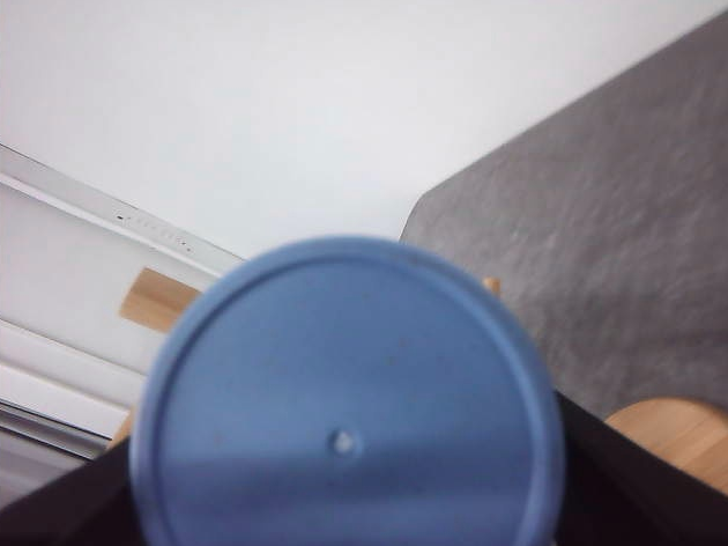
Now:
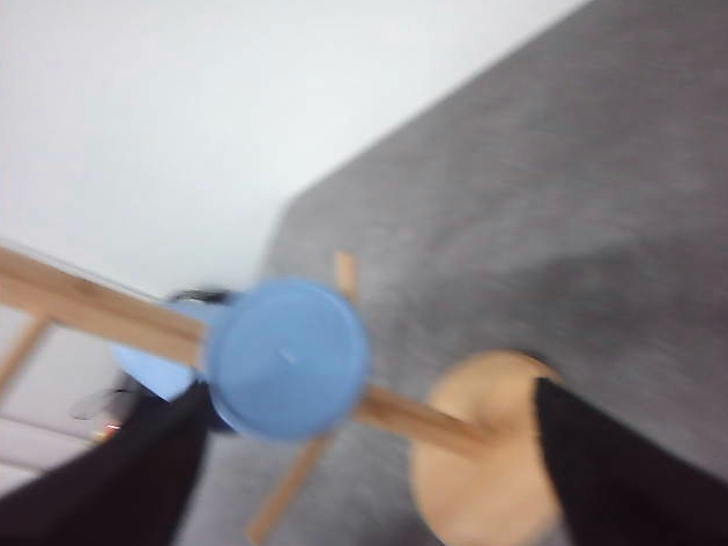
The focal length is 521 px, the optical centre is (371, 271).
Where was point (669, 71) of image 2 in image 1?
out of view
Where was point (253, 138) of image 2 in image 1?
[386, 137]
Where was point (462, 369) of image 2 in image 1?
[620, 409]
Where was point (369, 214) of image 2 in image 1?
[506, 217]
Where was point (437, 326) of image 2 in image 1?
[587, 352]
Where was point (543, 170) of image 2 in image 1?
out of view
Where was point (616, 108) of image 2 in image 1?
out of view
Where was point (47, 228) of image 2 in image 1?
[200, 222]
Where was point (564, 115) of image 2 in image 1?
out of view
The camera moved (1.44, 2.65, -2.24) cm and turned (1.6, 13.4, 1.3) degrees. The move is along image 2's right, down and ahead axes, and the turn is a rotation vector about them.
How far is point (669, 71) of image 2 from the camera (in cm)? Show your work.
Match in image 1: out of view, so can't triangulate
Depth ≈ 40.8 cm
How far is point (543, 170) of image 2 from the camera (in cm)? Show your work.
Match in image 1: out of view, so can't triangulate
Depth ≈ 47.7 cm
